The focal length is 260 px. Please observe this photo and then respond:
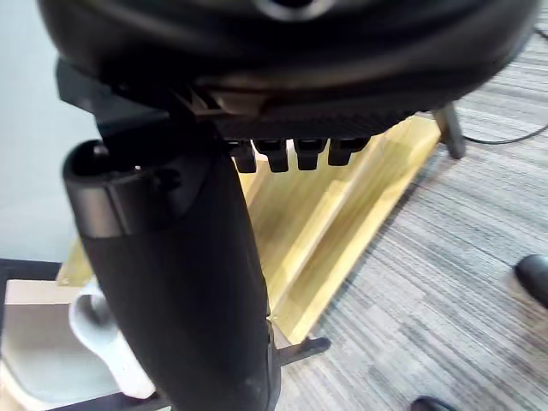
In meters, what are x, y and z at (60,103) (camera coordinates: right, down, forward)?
(-0.260, -0.126, 0.303)

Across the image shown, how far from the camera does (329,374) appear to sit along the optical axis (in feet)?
2.022

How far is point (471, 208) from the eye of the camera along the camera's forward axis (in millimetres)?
517

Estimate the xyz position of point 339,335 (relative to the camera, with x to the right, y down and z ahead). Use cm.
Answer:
(14.5, 30.3, 62.1)

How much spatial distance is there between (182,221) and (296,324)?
59.4 centimetres

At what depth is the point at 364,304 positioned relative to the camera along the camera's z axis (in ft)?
1.973

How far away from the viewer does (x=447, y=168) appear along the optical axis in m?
0.558

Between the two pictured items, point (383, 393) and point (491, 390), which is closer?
point (491, 390)

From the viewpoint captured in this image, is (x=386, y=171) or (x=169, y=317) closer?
(x=169, y=317)

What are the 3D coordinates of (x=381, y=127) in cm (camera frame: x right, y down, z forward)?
(2.6, -2.1, 6.5)

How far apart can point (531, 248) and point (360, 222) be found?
0.961ft

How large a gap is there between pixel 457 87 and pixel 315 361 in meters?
0.722

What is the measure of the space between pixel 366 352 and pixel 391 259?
21.4cm

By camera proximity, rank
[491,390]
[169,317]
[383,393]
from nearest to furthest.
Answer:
1. [169,317]
2. [491,390]
3. [383,393]

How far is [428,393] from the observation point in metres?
0.495

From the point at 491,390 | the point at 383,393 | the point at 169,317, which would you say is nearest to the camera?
the point at 169,317

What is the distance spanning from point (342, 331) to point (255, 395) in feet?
2.004

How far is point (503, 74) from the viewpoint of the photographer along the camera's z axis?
53.1cm

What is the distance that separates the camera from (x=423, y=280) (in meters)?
0.541

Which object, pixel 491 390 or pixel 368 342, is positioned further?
pixel 368 342

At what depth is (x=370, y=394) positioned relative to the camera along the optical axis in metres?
0.555

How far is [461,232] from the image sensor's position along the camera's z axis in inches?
20.42

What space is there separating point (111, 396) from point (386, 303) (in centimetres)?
51.4
